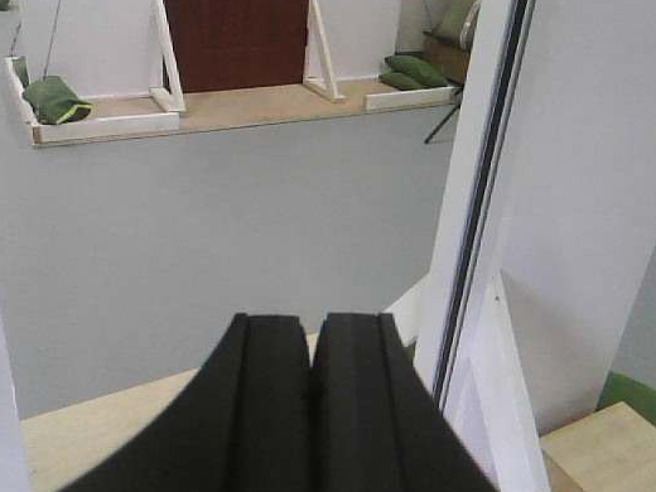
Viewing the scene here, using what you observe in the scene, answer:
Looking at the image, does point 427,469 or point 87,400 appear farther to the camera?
point 87,400

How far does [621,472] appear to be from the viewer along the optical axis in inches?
42.73

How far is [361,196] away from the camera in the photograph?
2488 millimetres

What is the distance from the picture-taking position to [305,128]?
307.4 cm

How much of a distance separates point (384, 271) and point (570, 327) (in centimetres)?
96.1

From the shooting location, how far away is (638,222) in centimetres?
105.4

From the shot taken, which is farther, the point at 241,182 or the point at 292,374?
the point at 241,182

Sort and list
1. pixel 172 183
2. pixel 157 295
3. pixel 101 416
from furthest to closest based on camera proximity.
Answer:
pixel 172 183 → pixel 157 295 → pixel 101 416

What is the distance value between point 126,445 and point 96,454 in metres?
1.35

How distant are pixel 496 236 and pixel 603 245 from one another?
0.830 feet

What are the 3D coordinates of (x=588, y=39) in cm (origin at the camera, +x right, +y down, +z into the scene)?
(33.8, -26.8, 80.5)

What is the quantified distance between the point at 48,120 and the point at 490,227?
7.575 ft

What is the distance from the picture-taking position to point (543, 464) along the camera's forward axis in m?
0.93

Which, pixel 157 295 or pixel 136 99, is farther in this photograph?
pixel 136 99

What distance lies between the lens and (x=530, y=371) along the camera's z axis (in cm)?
108.9

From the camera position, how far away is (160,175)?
2.49 meters

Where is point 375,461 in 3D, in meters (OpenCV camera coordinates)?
(0.006, 0.026, 0.078)

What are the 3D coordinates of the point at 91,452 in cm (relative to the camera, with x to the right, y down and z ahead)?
(-48.0, 41.7, 130.4)

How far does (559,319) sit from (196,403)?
3.496 feet

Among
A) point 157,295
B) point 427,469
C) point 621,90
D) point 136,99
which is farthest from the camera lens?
point 136,99

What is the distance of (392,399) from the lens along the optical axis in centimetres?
8.9

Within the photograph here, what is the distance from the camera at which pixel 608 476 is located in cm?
107.8
